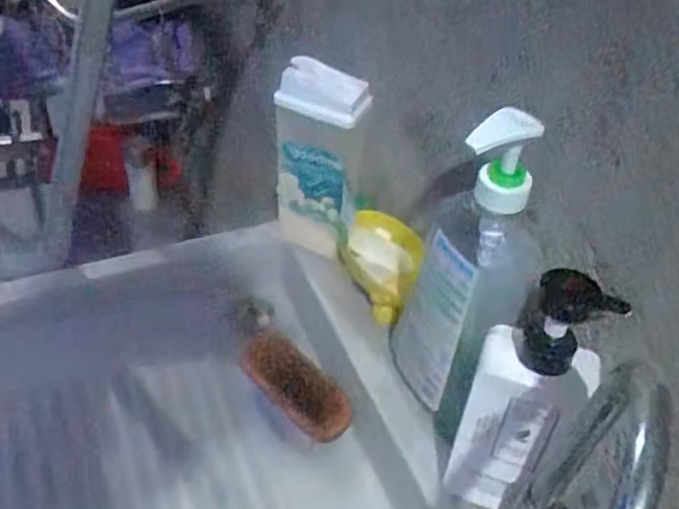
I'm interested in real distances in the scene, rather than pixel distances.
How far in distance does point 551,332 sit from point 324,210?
31.7 cm

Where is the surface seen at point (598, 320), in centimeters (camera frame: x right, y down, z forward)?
(16.9, 4.3, 44.1)

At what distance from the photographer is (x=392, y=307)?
65.2 cm

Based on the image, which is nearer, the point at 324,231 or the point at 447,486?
the point at 447,486

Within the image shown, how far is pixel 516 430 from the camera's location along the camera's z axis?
0.478m

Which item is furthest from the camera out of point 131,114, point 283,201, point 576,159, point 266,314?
point 131,114

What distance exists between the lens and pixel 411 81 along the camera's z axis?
2.051 ft

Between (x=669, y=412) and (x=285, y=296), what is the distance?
0.453m

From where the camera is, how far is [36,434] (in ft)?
2.085

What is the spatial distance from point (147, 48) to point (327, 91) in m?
0.466

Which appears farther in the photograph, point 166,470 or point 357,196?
point 357,196

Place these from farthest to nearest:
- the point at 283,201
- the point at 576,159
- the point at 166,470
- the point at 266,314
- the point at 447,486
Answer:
the point at 266,314, the point at 283,201, the point at 166,470, the point at 447,486, the point at 576,159

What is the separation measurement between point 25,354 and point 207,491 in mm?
232

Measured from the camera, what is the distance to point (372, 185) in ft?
2.328

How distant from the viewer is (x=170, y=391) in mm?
681

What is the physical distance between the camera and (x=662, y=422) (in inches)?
16.78

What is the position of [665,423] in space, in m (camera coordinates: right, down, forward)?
(0.205, 0.106, 0.425)

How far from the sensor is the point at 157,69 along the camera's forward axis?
3.465ft

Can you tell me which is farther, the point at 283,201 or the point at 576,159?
the point at 283,201

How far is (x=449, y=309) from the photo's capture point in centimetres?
51.0

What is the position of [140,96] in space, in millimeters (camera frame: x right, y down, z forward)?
(-370, -293, 1257)

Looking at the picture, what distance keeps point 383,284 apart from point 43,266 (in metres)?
0.356

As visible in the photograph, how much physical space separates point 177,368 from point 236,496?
0.480ft
